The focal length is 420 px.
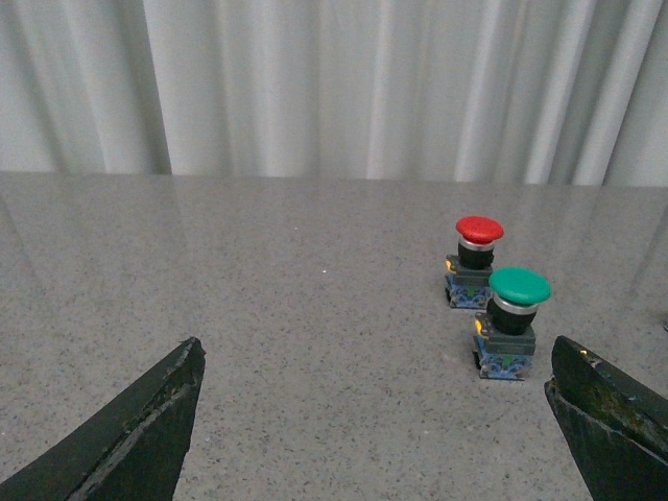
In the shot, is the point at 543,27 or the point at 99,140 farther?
the point at 99,140

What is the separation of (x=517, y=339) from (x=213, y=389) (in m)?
0.204

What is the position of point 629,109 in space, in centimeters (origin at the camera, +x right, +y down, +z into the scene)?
(44.9, -22.3, 62.5)

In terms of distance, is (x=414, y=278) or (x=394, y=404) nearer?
(x=394, y=404)

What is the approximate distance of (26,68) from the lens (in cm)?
59.6

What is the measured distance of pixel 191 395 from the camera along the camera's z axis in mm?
91

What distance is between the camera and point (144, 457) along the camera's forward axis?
0.073 m

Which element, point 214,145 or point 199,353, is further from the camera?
point 214,145

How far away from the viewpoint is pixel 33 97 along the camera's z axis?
2.016 feet

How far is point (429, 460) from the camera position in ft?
0.773

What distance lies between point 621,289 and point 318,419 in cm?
32.4

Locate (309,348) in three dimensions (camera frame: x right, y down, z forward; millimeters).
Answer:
(-18, 69, 316)

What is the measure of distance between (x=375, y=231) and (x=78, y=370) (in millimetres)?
327

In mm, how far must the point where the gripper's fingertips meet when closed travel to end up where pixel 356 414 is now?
179

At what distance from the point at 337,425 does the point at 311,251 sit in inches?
8.85

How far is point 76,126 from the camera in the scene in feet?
2.107

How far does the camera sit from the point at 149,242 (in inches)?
18.19

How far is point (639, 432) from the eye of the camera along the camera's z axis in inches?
2.88

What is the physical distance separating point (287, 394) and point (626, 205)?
0.568 m

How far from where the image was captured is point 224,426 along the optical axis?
0.831ft

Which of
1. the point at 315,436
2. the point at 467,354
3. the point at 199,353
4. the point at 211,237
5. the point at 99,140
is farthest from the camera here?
the point at 99,140

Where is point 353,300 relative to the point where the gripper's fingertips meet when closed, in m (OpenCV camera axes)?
(0.009, 0.017, 0.271)

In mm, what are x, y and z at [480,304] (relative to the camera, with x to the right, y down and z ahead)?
(127, 41, 360)

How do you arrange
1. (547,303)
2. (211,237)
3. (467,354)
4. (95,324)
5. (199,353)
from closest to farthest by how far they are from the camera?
(199,353) → (467,354) → (95,324) → (547,303) → (211,237)

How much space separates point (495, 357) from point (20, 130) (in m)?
0.734

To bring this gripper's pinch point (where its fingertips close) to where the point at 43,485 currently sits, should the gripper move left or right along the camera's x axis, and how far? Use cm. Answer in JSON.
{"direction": "left", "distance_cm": 4.9}

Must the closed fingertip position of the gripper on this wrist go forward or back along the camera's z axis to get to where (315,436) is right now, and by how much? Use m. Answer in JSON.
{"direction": "forward", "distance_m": 0.146}
